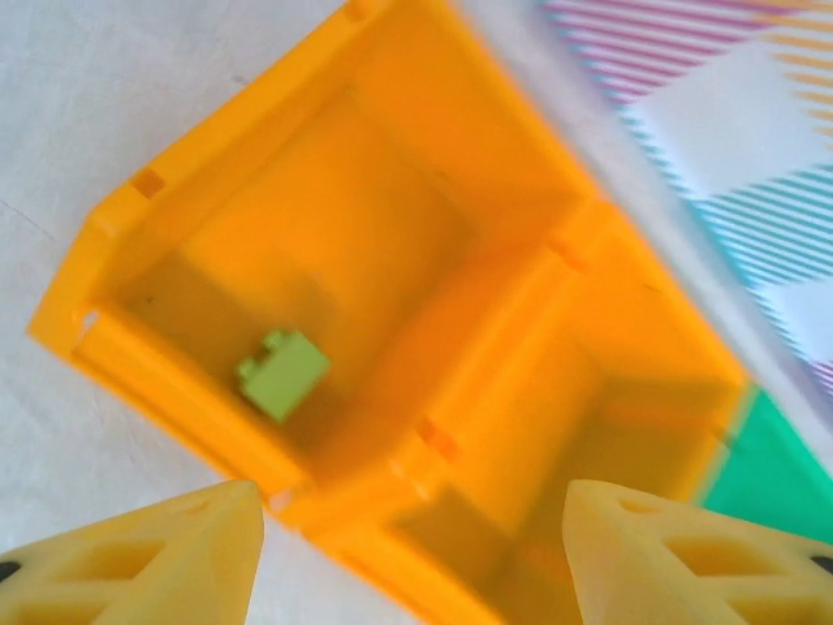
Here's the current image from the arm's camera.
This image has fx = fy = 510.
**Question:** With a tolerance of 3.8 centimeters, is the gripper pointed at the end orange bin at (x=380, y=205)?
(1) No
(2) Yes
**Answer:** 2

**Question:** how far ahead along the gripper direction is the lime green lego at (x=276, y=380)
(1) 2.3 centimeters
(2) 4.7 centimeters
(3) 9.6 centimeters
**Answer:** 3

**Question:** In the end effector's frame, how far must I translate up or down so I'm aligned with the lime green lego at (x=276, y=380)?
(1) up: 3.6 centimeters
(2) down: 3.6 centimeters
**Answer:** 2

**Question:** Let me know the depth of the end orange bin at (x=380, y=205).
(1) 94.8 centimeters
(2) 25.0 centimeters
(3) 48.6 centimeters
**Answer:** 2

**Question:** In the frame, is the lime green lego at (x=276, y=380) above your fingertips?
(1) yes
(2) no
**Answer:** 1

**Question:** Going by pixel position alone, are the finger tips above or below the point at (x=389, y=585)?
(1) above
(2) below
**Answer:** 1

